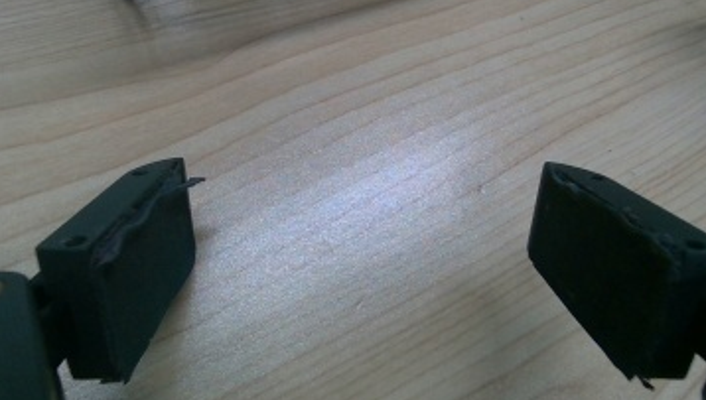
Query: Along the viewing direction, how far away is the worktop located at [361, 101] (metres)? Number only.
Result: 0.134
